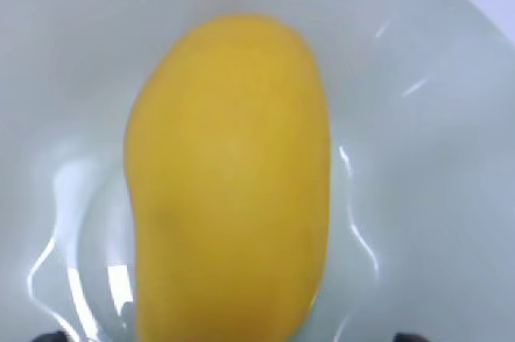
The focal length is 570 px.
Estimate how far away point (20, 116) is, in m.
0.18
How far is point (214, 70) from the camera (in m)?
0.16
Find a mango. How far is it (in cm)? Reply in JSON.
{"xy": [227, 197], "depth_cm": 15.3}
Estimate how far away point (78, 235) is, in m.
0.20
